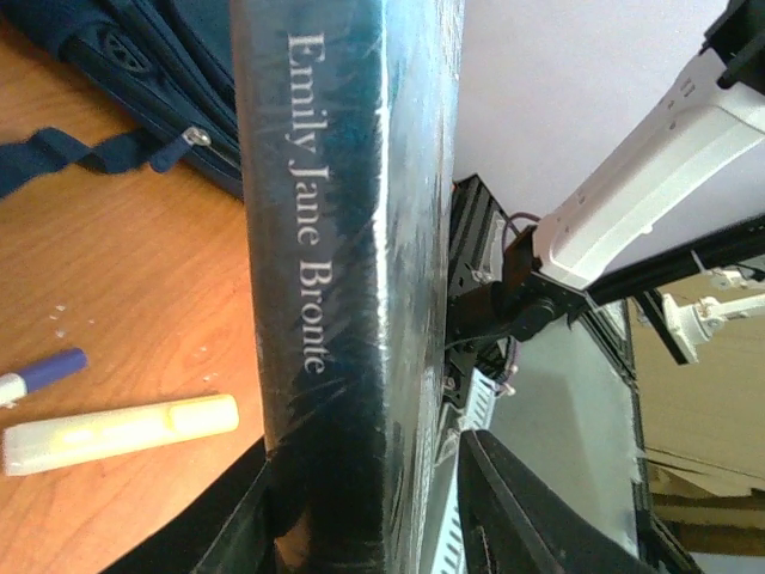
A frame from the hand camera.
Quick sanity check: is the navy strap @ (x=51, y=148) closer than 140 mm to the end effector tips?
No.
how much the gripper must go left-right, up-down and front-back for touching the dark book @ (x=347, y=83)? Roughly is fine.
4 mm to the left, then 70 mm up, then 13 mm back.
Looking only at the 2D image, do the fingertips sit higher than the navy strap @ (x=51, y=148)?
No.
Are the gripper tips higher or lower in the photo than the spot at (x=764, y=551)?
Higher.
